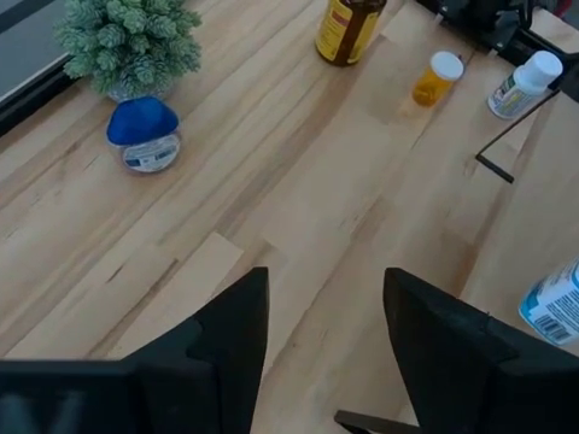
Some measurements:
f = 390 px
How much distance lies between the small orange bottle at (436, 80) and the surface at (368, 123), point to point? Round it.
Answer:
~0.11m
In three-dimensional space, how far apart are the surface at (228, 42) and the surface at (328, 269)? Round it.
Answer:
~0.35m
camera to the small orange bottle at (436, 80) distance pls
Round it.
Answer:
~0.53m
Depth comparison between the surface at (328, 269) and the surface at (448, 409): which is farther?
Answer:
the surface at (328, 269)
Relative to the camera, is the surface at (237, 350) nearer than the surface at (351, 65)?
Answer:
yes
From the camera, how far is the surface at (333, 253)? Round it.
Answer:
~0.46m
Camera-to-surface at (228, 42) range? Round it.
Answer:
~0.55m
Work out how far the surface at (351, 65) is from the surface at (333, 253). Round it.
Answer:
~0.30m
